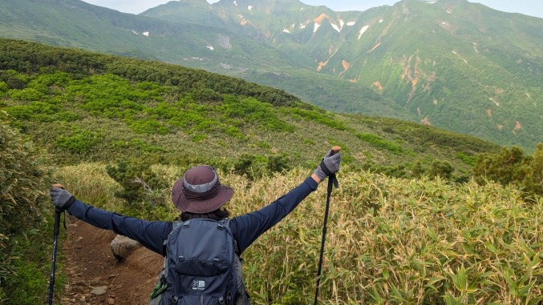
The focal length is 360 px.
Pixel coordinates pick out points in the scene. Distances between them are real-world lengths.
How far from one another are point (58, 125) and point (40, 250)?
28.7m

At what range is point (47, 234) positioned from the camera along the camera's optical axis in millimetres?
7432

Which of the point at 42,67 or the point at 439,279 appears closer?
the point at 439,279

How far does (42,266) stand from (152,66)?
50391mm

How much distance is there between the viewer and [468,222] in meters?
4.21

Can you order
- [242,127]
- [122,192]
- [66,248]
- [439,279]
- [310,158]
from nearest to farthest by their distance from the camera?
[439,279] < [66,248] < [122,192] < [310,158] < [242,127]

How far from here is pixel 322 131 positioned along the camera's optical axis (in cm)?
4376

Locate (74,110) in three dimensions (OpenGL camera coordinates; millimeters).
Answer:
(-19396, 4210, -35224)

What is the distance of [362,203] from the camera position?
5.87 metres

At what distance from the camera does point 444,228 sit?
4281mm

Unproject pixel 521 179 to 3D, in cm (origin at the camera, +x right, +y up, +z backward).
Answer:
(792, -86, -1143)

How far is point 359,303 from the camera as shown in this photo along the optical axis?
352cm

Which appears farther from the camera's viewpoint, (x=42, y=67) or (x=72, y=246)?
(x=42, y=67)

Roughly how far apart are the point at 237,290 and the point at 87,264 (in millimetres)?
6189

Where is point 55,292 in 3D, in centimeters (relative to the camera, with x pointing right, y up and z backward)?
(-342, -222, -574)

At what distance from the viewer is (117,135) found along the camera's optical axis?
31.2 meters

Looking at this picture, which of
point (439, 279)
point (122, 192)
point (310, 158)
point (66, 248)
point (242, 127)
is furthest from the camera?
point (242, 127)

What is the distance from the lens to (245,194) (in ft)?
23.8

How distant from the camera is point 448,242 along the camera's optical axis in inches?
147

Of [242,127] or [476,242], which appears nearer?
[476,242]

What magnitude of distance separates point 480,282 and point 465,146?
65.5 m

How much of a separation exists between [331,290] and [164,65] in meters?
59.5

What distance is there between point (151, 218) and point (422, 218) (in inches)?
272
